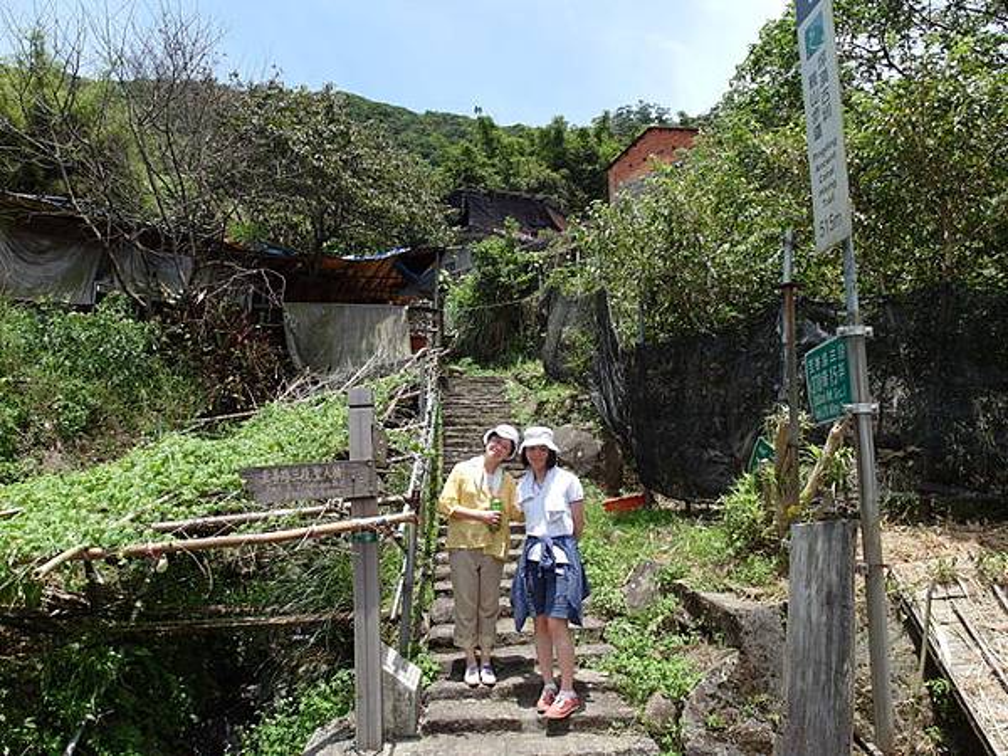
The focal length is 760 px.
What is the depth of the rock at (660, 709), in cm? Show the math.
Endpoints: (659, 692), (659, 730)
Physical size ≈ 23.1 cm
Apparent size = 730 - 692 = 38 px
Distance = focal length × physical size / apparent size = 760 × 23.1 / 38 = 462.0 cm
